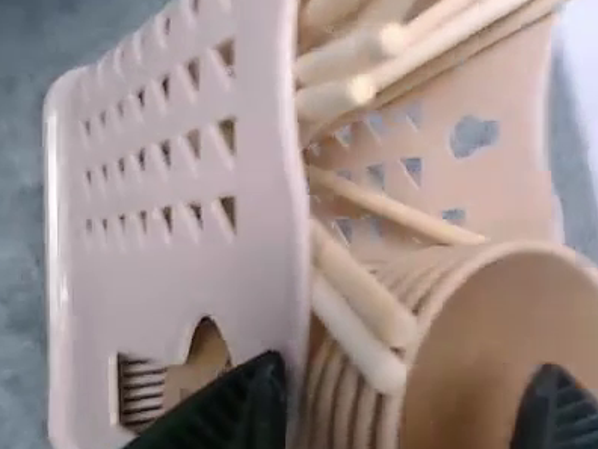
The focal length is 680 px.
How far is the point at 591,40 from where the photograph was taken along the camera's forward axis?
0.425 meters

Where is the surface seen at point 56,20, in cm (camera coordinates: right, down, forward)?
(-9.3, -7.8, 27.3)

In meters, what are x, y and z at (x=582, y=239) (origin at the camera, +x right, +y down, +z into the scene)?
(0.190, 0.010, 0.454)

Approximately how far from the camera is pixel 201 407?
0.110 meters

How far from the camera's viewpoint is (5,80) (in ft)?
0.849

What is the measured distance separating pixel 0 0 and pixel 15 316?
0.116 m

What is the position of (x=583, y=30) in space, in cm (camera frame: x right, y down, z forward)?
(17.6, -12.0, 42.7)

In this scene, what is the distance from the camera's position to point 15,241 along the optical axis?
25.5cm

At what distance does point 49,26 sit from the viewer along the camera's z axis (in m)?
0.271

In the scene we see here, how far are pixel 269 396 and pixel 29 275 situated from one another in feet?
0.552

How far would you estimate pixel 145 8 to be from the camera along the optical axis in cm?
29.4

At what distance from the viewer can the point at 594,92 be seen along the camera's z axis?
0.434 m

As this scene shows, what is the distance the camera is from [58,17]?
0.273 metres

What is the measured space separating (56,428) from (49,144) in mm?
106

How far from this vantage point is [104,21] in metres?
0.283
